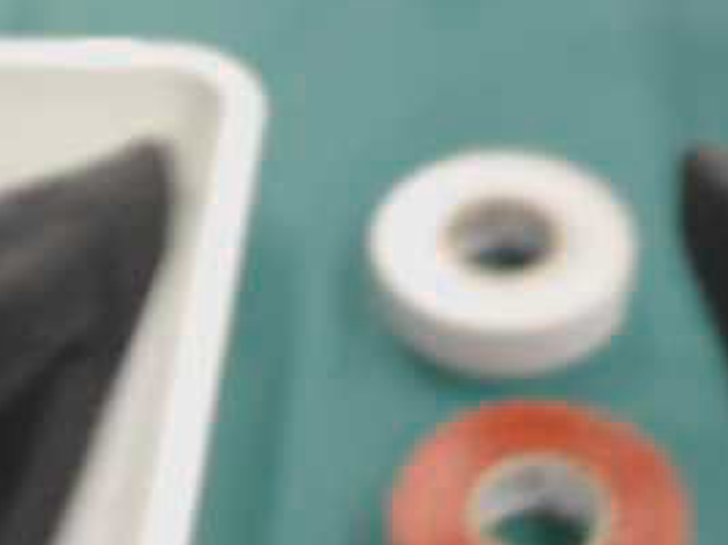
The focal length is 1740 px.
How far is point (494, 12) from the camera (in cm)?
62.9
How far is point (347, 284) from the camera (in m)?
0.520
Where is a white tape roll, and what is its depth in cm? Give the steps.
Location: (500, 252)
Edge pixels: (372, 265), (633, 265)
Span in the image = 633 - 372 = 261 px
Real span ≈ 7.5 cm
Depth = focal length × real span / span in the image = 1740 × 7.5 / 261 = 50.0 cm
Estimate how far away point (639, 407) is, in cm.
48.2
